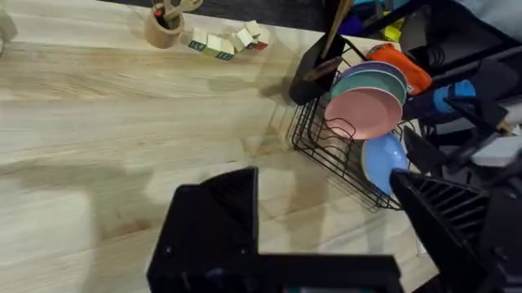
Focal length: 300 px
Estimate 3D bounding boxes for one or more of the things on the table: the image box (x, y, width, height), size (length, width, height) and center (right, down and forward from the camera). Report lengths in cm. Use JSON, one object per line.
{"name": "wooden cup", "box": [144, 7, 40, 42], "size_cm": [5.8, 4.1, 5.9], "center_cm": [-18.1, -21.1, 54.5]}
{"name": "wooden alphabet block", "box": [188, 28, 20, 23], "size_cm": [3.2, 3.0, 3.1], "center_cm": [-12.8, -21.2, 59.7]}
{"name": "wooden alphabet block", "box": [202, 34, 21, 23], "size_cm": [3.6, 2.6, 3.1], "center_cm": [-10.3, -20.3, 61.0]}
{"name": "wooden alphabet block", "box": [216, 39, 19, 22], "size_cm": [3.2, 2.7, 3.1], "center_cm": [-7.7, -20.2, 62.7]}

